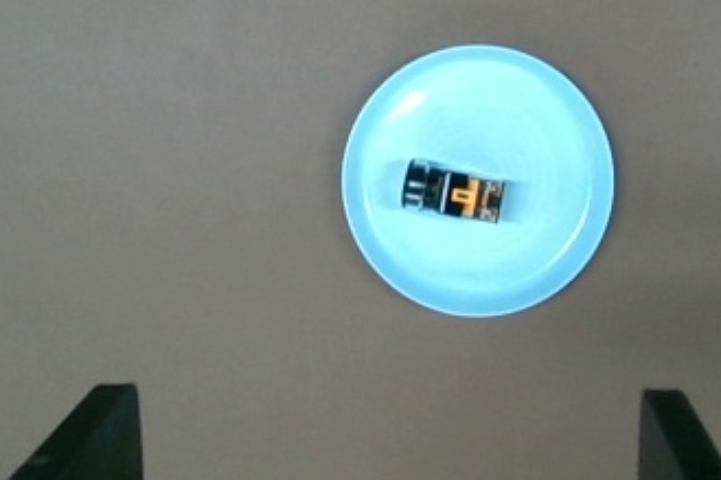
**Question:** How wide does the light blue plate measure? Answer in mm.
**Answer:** 186 mm.

